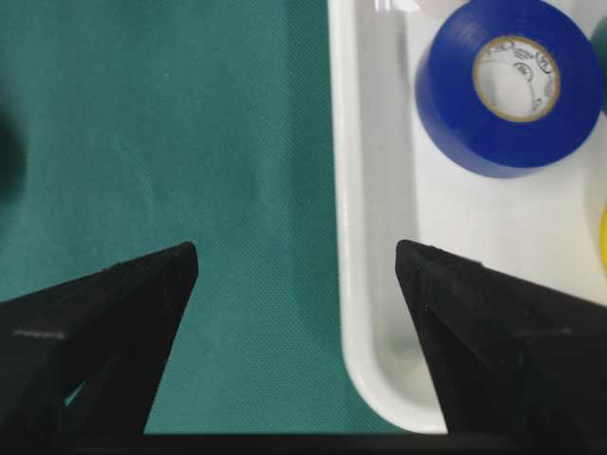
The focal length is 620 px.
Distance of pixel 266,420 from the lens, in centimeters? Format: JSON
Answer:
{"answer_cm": 23.9}
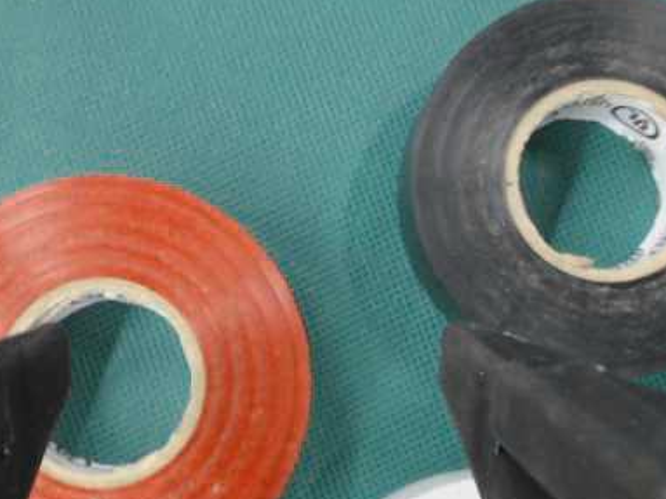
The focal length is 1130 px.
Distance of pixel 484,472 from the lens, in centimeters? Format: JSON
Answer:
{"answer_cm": 13.7}
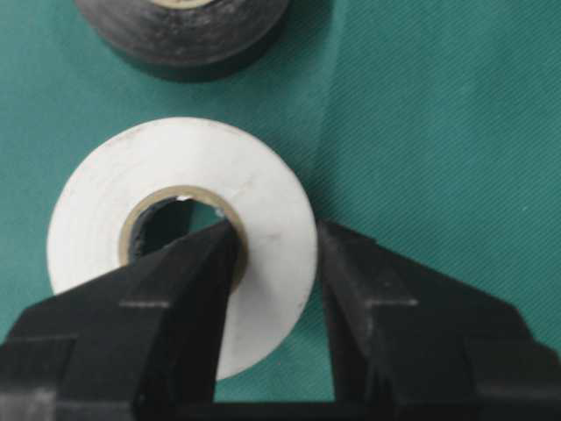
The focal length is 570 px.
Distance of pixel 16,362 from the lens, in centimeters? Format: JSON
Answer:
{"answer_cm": 7.9}
